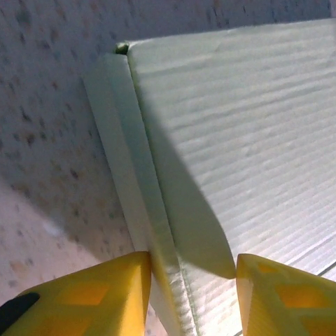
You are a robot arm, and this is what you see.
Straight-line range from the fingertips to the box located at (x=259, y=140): 48 millimetres.
